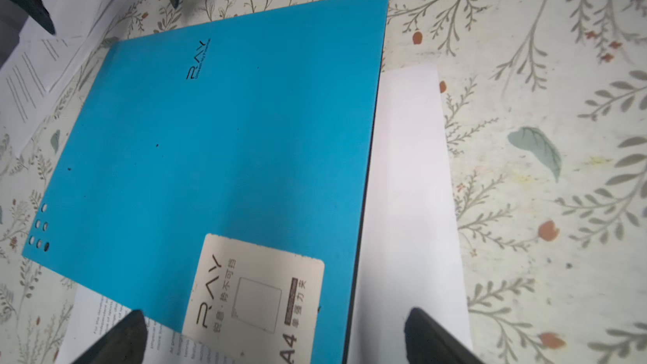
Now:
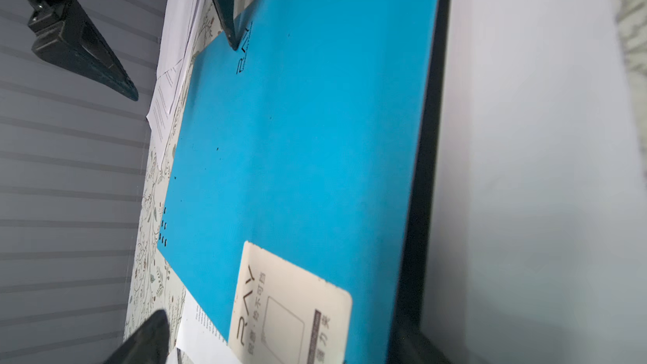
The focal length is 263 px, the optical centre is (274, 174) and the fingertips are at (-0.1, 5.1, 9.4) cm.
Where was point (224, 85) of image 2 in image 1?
[163, 83]
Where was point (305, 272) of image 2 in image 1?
[281, 252]
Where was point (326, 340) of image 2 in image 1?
[303, 297]
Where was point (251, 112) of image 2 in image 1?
[205, 117]
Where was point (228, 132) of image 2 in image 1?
[169, 130]
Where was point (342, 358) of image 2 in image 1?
[317, 306]
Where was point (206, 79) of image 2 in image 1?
[129, 70]
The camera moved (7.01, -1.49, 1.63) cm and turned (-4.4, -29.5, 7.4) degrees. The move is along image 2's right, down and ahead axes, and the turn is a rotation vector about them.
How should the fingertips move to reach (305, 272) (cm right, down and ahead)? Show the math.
In image 1: (281, 252)
Lens distortion: small
With the camera's turn undone = (281, 252) rotated by (4.4, 29.5, -7.4) degrees = (441, 230)
Shift in x = 441 - 305 = 136 px
Pixels from centre = 441 - 274 = 167 px
Depth = (focal length * move right - pixels from centre * move ahead) / shift = (263 * 7.01 - 167 * 1.63) / 136 = (1843.63 - 272.21) / 136 = 1571.42 / 136 = 11.6 cm
Right of the camera: about 1.3 cm
Down from the camera: about 4.0 cm
Offset = (right, down, depth) - fingertips = (1.3, 4.0, 11.6) - (-0.1, 5.1, 9.4) = (1.4, -1.1, 2.2) cm
Would closing now pinch that exact spot? no
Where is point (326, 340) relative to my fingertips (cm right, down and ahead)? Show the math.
In image 1: (303, 297)
Lens distortion: small
With the camera's turn undone = (303, 297) rotated by (4.4, 29.5, -7.4) degrees = (479, 283)
Shift in x = 479 - 326 = 153 px
Pixels from centre = 479 - 274 = 205 px
Depth = (focal length * move right - pixels from centre * move ahead) / shift = (263 * 7.01 - 205 * 1.63) / 153 = (1843.63 - 334.15) / 153 = 1509.48 / 153 = 9.9 cm
Right of the camera: about 2.0 cm
Down from the camera: about 5.8 cm
Offset = (right, down, depth) - fingertips = (2.0, 5.8, 9.9) - (-0.1, 5.1, 9.4) = (2.1, 0.7, 0.5) cm
Would closing now pinch that exact spot? maybe
